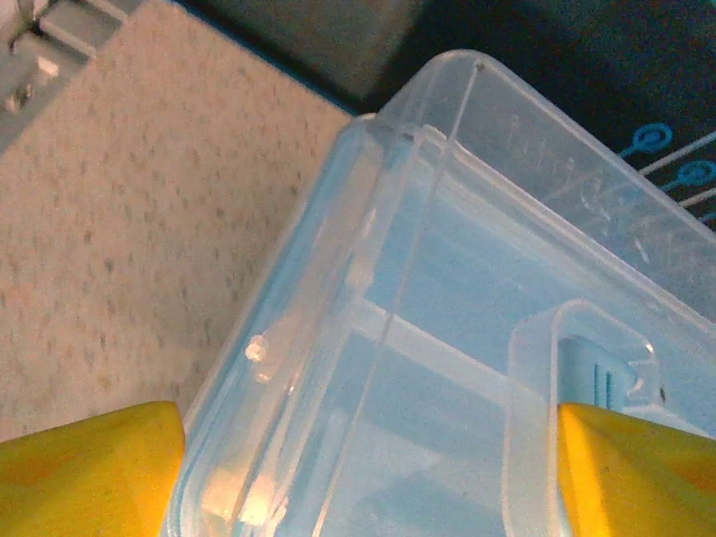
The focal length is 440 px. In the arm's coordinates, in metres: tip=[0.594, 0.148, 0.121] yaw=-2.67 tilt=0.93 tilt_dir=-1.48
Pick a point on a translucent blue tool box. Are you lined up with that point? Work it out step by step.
Translucent blue tool box: at (476, 271)
Going straight down, the gripper lands at: (254, 430)
Gap right in the picture ~ 0.116 m
Gap up in the picture ~ 0.086 m
Picture right, in the arm's axes = (cos(yaw), sin(yaw)) = (cos(-2.67), sin(-2.67)) = (-0.891, -0.454)
Picture up, in the arm's axes = (-sin(yaw), cos(yaw)) = (0.454, -0.891)
Move = gap right * picture right + gap up * picture up = 0.116 * (-0.891, -0.454) + 0.086 * (0.454, -0.891) = (-0.064, -0.129) m
New position = tip + move = (0.594, 0.148) + (-0.064, -0.129) = (0.530, 0.019) m
Distance to move = sqrt((-0.064)**2 + (-0.129)**2) = 0.144 m
Lined up (within 0.02 m)? 0.144 >= 0.02, so no
